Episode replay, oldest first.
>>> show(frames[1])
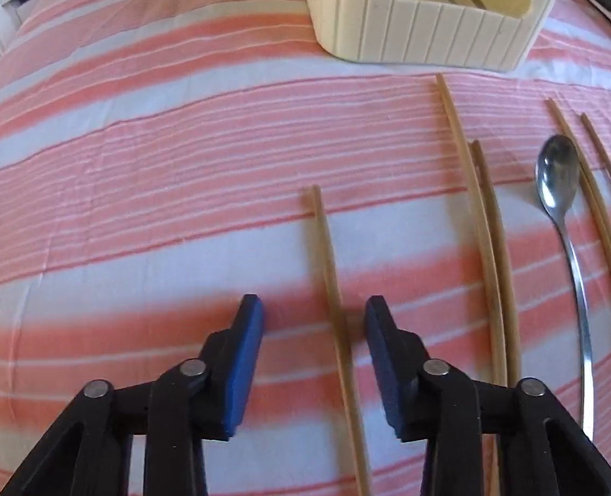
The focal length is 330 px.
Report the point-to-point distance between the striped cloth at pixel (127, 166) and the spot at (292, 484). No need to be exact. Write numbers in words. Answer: Sixteen centimetres
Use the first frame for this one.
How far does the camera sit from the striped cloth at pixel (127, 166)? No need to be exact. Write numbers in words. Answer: Fifteen centimetres
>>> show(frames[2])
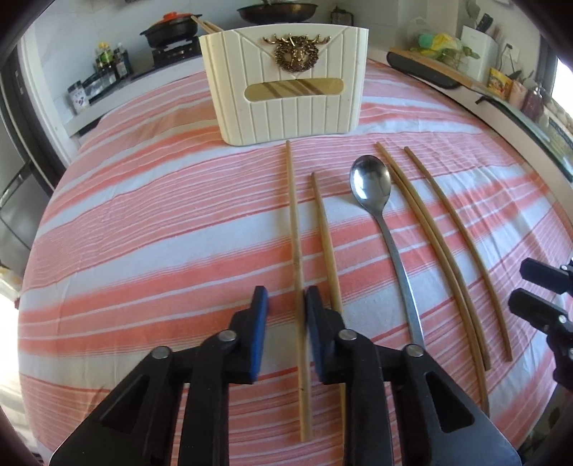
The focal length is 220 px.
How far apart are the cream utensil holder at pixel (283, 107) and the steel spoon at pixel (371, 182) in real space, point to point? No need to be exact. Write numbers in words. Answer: Eleven centimetres
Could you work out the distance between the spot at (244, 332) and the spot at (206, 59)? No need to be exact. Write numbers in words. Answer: Twenty-one centimetres
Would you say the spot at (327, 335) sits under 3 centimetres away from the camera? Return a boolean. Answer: False
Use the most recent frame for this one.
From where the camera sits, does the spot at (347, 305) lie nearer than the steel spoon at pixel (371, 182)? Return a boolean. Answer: True
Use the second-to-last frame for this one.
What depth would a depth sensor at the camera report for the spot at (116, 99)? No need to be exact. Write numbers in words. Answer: Seventeen centimetres
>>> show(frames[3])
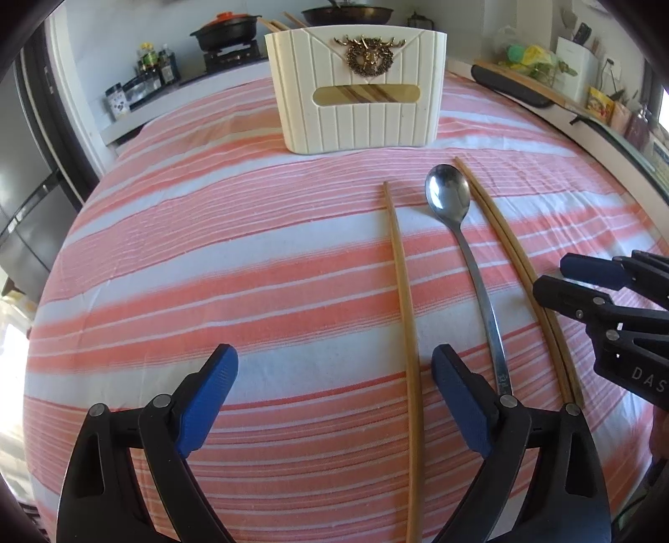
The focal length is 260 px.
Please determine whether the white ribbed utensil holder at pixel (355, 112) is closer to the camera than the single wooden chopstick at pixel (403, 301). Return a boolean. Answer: False
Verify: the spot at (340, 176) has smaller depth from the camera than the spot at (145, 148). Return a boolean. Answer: True
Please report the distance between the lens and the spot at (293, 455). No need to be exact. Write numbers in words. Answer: Nine centimetres
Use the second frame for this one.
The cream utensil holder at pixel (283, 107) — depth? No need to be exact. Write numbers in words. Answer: Nineteen centimetres
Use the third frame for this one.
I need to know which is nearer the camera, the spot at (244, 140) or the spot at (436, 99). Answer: The spot at (436, 99)
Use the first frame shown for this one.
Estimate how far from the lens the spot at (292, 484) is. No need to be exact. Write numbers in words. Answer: Ten centimetres
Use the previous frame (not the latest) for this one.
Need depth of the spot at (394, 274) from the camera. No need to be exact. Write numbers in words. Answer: Thirteen centimetres
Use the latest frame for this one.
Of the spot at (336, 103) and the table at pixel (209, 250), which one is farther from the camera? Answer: The spot at (336, 103)
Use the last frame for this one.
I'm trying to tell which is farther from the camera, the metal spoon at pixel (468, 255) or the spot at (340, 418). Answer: The metal spoon at pixel (468, 255)
